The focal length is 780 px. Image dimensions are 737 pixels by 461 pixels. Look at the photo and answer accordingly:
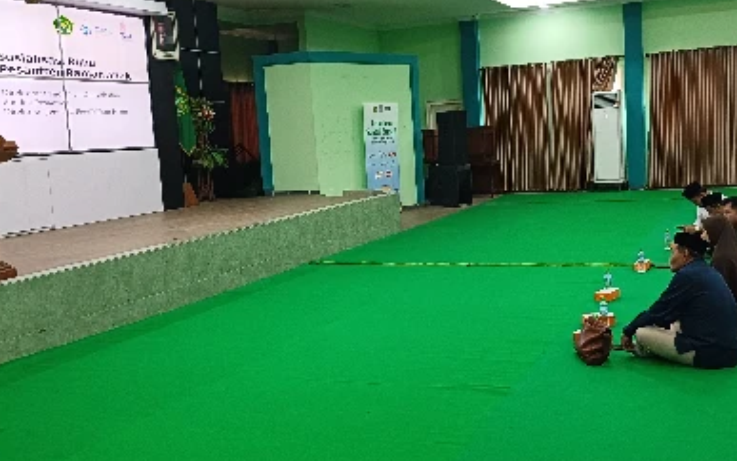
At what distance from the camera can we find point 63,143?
362 inches

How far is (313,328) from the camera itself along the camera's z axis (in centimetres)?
574

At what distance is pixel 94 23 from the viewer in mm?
9652

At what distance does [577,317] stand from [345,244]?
454cm

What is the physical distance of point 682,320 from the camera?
13.5ft

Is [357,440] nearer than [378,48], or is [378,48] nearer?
[357,440]

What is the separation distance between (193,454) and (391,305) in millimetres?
2884

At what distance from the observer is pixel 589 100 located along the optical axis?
1414 centimetres

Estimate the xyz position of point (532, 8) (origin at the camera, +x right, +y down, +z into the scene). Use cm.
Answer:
(297, -403, 1400)

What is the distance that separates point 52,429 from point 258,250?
159 inches

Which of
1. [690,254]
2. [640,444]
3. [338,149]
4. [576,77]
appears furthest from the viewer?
[576,77]

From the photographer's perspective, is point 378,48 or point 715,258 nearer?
point 715,258

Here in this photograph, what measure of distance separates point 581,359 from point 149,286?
3754 millimetres

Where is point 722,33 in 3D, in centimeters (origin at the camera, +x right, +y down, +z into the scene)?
(611, -340, 1304)

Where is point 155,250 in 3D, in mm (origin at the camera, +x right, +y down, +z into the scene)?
(-1760, 164, 6690)

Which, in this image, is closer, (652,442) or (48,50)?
(652,442)

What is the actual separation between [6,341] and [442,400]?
311 cm

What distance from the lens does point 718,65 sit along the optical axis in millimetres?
13123

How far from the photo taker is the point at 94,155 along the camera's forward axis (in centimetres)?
959

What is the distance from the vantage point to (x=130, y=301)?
6.44 m

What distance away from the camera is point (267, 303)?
675cm

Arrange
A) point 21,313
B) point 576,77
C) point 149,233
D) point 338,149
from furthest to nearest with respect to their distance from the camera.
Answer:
point 576,77
point 338,149
point 149,233
point 21,313

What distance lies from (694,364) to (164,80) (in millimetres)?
8444
